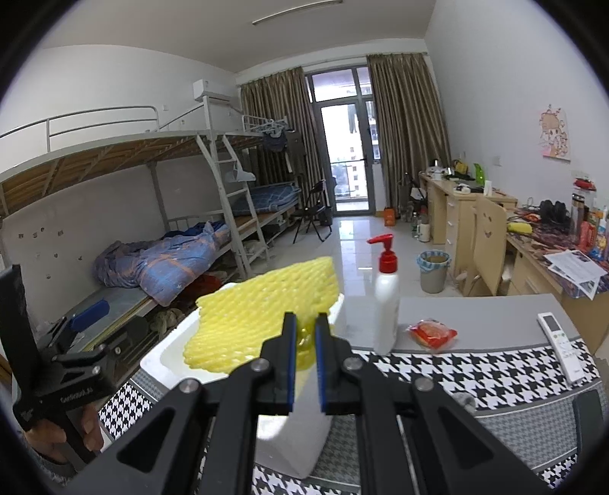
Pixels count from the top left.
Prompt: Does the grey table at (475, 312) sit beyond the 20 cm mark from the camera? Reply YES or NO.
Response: YES

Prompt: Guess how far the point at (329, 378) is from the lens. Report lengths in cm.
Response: Looks like 7.5 cm.

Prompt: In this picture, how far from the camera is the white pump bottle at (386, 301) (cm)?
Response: Maybe 30.5 cm.

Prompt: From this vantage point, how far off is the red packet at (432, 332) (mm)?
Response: The depth is 340 mm.

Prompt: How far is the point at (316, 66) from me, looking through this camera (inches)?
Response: That's 114.0 in.

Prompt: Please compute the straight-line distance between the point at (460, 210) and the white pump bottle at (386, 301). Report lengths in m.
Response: Straight line: 1.529 m.

